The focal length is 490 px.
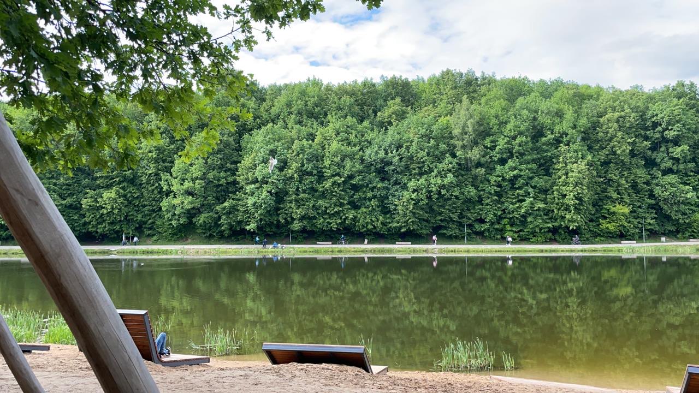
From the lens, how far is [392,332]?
12125mm

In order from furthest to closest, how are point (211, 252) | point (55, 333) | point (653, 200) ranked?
point (653, 200), point (211, 252), point (55, 333)

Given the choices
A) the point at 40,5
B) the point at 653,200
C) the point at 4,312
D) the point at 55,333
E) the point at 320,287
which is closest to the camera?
the point at 40,5

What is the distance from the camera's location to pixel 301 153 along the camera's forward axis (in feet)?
149

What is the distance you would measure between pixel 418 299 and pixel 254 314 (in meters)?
5.57

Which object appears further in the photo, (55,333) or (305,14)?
(55,333)

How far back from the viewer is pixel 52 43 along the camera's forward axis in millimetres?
3248

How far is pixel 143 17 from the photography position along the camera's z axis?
5035mm

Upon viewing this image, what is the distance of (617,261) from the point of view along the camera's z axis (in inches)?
1108

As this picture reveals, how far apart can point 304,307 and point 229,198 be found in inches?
1245

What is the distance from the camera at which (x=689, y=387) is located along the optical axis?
552 cm

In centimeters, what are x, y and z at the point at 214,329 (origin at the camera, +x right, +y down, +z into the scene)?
(-334, 331, 1212)

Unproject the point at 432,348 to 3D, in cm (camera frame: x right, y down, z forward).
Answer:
(181, 333, 1073)

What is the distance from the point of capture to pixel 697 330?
12.2 m

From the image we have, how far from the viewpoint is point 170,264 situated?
94.3 feet

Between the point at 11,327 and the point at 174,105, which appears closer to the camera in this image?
the point at 174,105

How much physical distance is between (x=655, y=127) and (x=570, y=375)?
46.8 m

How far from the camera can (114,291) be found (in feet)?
60.0

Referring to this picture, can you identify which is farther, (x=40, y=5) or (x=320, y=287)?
(x=320, y=287)

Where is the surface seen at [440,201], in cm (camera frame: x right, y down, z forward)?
(822, 42, 4422)

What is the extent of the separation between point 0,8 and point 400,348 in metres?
9.50

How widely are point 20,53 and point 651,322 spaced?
1491 centimetres

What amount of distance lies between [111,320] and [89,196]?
159 feet
